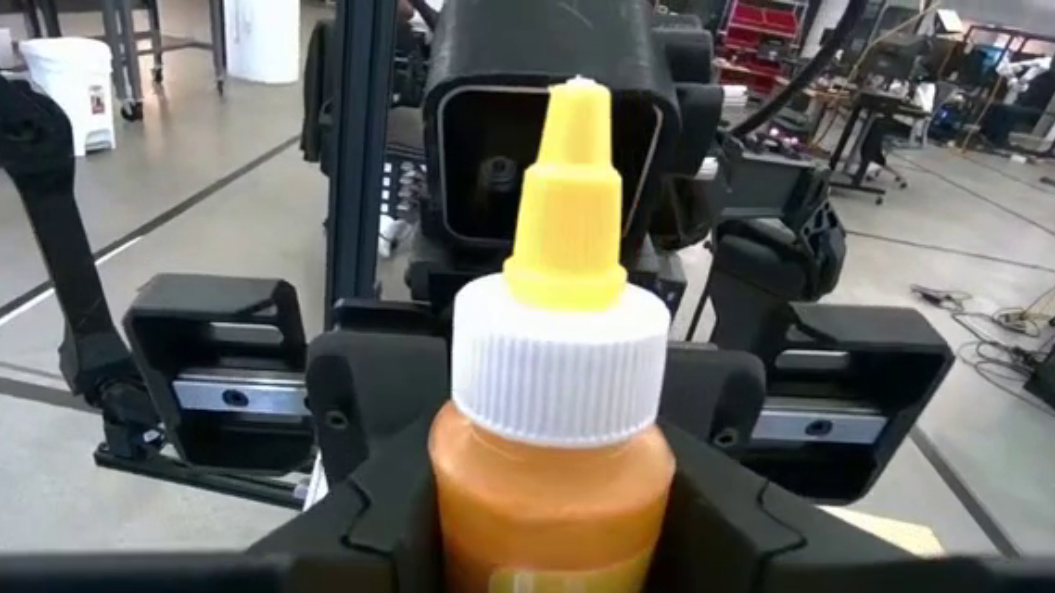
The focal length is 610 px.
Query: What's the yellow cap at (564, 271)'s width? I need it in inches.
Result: 0.4 inches
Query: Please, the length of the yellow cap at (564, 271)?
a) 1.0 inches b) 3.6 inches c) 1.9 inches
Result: a)
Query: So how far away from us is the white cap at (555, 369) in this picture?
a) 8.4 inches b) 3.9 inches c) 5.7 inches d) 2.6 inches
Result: d)
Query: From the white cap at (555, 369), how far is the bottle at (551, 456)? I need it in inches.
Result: 0.5 inches
